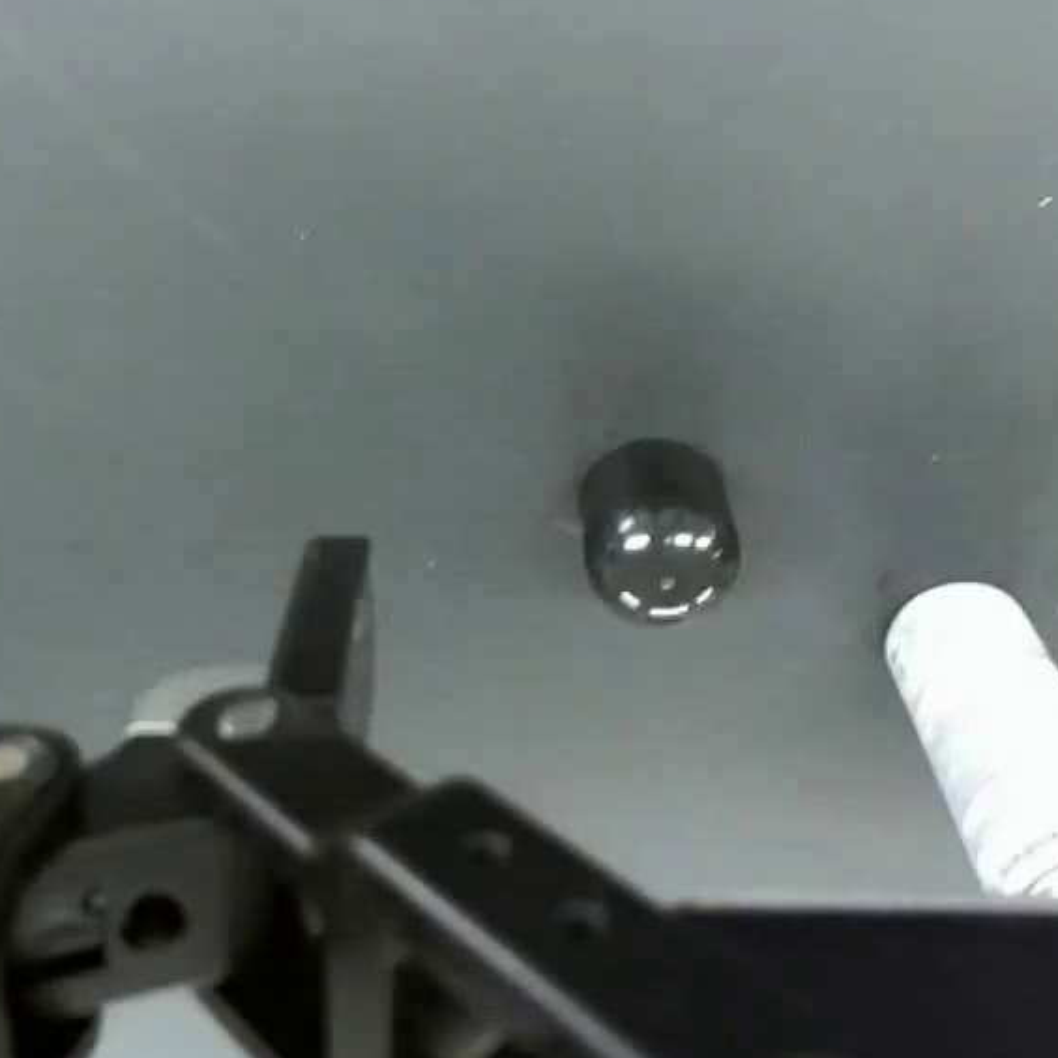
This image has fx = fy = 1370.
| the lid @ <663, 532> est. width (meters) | 0.052 |
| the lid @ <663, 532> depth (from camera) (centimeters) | 44.8 |
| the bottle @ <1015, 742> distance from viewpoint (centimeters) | 42.0 |
